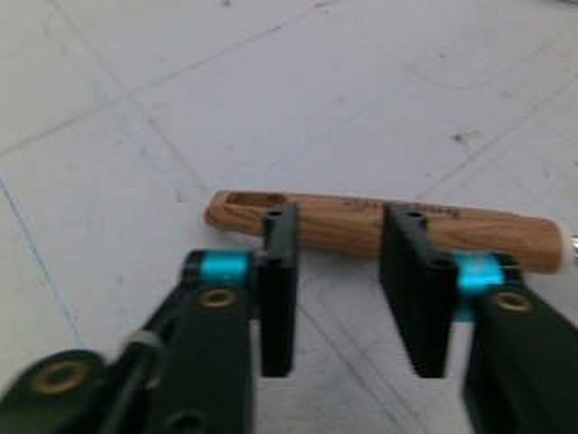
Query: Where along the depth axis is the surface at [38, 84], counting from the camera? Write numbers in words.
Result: One hundred ninety-six millimetres
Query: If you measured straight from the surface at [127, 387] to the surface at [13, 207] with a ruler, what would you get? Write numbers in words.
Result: One hundred thirty-five millimetres
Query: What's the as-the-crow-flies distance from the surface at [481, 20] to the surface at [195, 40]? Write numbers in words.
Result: One hundred sixty-four millimetres
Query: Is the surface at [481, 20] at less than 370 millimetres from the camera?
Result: Yep
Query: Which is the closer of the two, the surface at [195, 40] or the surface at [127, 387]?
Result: The surface at [127, 387]
